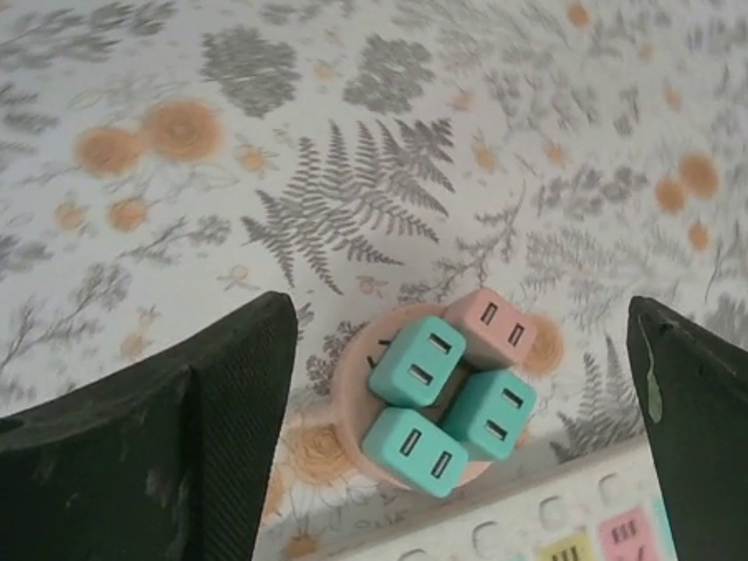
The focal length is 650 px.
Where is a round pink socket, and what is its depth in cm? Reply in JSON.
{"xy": [354, 406], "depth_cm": 33.2}
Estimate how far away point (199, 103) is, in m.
0.382
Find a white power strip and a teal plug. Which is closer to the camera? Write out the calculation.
White power strip: pixel (571, 545), depth ≈ 35.6 cm
Teal plug: pixel (402, 442), depth ≈ 29.4 cm
Comparison: 29.4 < 35.6
Closer to the camera: teal plug
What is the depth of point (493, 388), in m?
0.318
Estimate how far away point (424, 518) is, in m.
0.340
